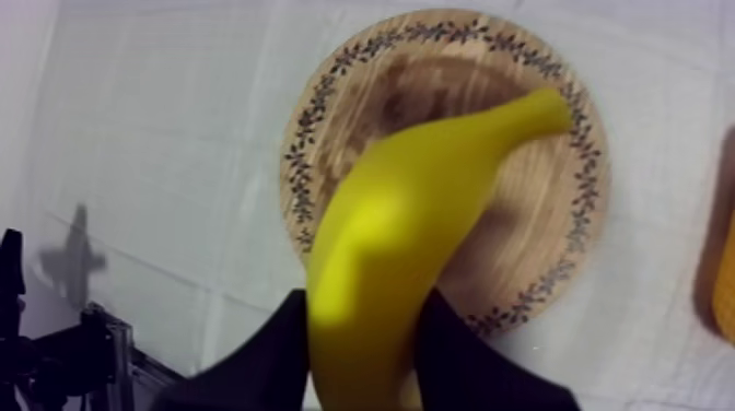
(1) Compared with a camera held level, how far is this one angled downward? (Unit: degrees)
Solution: 74 deg
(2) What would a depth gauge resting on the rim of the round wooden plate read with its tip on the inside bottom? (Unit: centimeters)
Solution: 1.2 centimetres
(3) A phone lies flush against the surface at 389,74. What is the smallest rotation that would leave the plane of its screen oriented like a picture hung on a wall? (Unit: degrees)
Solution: 83 deg
